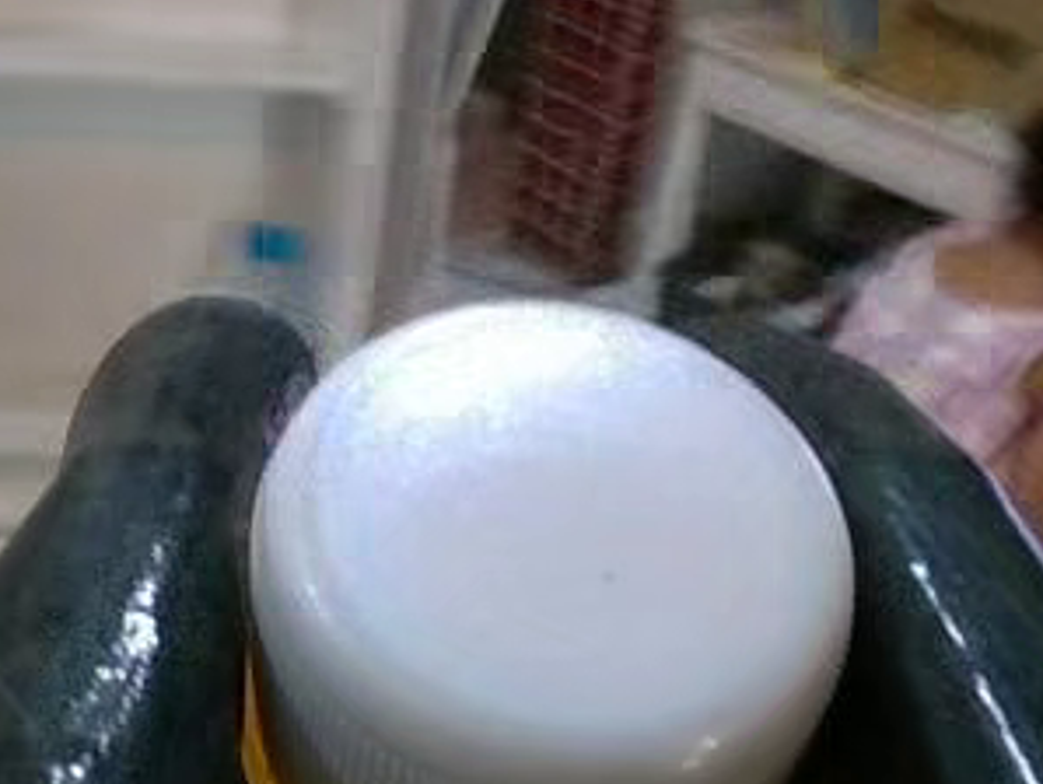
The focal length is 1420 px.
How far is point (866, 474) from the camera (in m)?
0.072
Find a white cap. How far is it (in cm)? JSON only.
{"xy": [551, 551], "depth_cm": 6.5}
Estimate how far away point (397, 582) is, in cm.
6.4
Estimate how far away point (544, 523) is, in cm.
6.7
